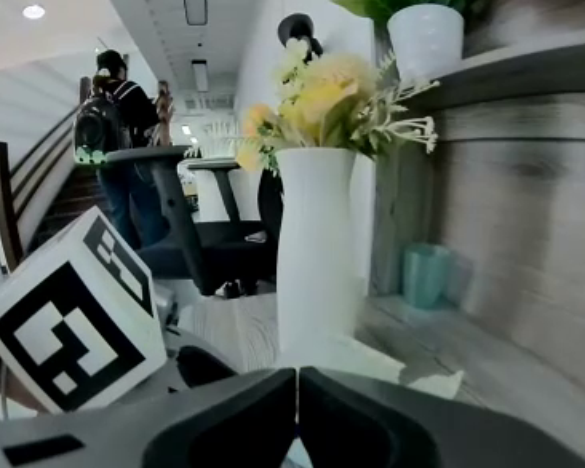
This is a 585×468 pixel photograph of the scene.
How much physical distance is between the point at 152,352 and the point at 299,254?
15.7cm

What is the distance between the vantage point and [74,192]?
2.558m

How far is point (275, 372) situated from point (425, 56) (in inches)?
14.33

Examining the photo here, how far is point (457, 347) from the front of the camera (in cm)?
26.4

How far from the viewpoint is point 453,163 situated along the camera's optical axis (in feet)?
1.147

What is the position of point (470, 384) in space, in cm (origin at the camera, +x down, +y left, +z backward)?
(16.4, -19.9, -20.2)

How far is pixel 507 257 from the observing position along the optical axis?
0.272 m

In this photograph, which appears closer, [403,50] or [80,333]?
[80,333]

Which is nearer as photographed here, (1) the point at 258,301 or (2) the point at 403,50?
(2) the point at 403,50

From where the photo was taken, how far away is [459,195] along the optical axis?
1.137 feet

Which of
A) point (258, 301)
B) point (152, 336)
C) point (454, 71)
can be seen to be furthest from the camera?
point (258, 301)

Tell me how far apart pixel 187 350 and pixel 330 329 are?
0.135 metres

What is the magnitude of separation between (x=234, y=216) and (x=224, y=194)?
0.110m

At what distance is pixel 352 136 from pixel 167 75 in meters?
4.613

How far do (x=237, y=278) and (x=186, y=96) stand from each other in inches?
198.14

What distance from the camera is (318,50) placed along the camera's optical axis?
712 millimetres

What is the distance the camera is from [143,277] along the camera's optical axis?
0.430ft

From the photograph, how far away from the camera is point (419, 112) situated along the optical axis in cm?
35.2

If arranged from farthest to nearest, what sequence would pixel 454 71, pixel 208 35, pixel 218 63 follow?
1. pixel 218 63
2. pixel 208 35
3. pixel 454 71

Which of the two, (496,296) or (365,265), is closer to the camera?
(496,296)

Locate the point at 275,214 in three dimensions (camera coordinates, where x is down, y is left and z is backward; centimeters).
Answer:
(-5.0, 4.3, -62.0)

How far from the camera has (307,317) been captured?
0.228m

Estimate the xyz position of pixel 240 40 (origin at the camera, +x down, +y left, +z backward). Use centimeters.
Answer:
(-258.6, 68.5, -272.9)
